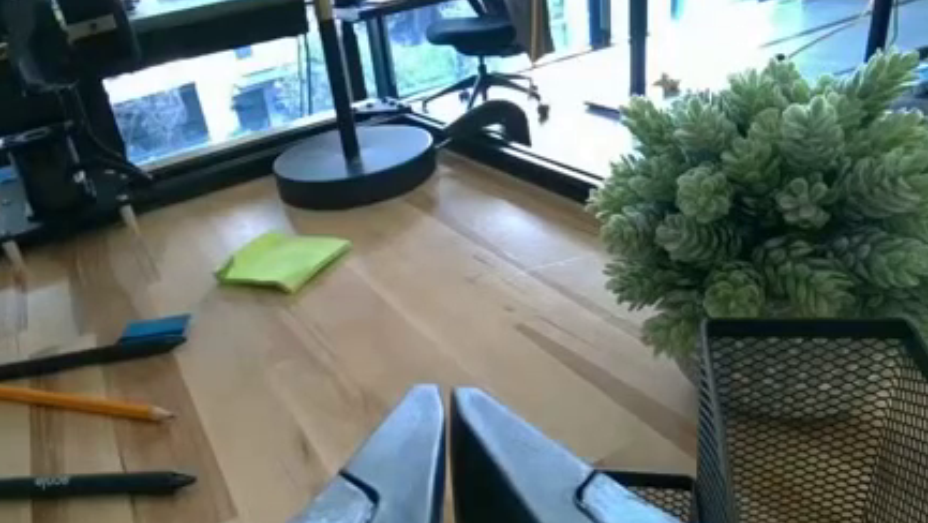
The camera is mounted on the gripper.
The potted plant seen at [791, 206] appears at a camera distance of 24.3cm.
The arm's lateral step to align the jaws with the potted plant seen at [791, 206] is 13.2cm right.
